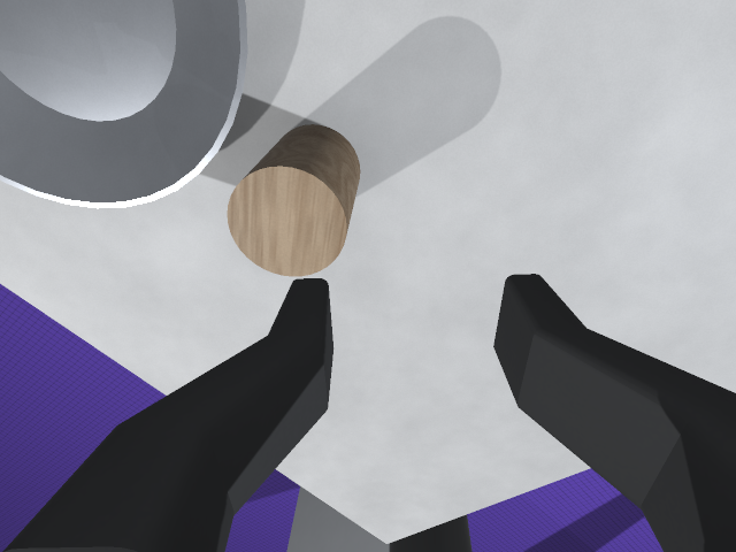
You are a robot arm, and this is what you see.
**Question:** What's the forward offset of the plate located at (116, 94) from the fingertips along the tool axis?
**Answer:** About 5.7 in.

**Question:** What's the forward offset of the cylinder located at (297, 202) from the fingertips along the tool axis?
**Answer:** About 2.9 in.

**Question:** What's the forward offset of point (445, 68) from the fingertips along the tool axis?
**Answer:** About 5.4 in.

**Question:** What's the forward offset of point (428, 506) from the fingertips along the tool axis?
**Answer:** About 5.5 in.

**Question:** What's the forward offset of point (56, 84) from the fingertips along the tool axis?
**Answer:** About 5.7 in.

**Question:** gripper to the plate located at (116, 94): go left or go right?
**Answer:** It's left for the plate located at (116, 94).

